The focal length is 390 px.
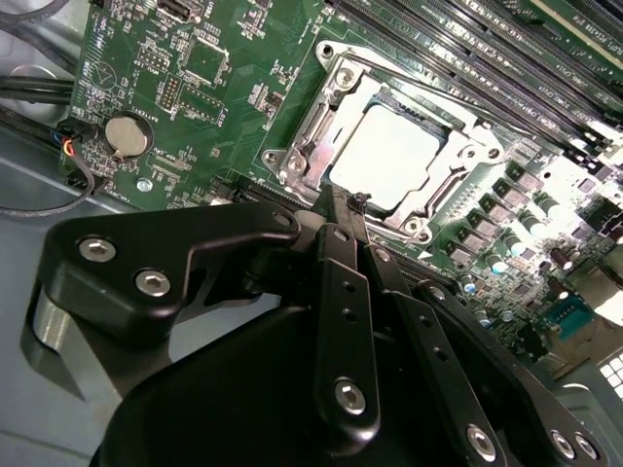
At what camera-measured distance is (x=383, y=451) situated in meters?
0.065

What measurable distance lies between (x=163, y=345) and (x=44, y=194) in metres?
0.162

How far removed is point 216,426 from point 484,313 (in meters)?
0.220

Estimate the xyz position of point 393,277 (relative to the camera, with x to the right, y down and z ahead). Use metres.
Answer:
(0.025, 0.014, 0.115)

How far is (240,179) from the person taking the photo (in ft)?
0.648

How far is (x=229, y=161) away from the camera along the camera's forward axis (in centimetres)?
19.5

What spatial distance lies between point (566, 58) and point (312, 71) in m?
0.108

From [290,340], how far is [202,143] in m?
0.138

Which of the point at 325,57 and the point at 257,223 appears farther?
the point at 325,57

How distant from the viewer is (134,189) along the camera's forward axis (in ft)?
0.673

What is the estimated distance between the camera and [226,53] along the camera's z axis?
0.553 feet

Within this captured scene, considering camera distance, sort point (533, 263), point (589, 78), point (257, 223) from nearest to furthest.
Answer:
point (257, 223) → point (589, 78) → point (533, 263)

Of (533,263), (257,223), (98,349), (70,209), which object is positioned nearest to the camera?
(98,349)

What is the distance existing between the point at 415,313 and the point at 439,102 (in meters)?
0.116

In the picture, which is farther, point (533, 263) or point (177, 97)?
point (533, 263)

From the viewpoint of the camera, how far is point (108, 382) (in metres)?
0.062

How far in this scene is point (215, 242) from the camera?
89 mm

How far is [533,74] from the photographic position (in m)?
0.166

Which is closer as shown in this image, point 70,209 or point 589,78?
point 589,78

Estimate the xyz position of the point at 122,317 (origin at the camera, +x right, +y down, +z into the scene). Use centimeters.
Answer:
(-3.2, 1.5, 6.6)

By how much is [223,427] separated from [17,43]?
0.217m

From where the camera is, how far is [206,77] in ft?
0.571

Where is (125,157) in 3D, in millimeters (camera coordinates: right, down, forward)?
(-92, -37, 190)
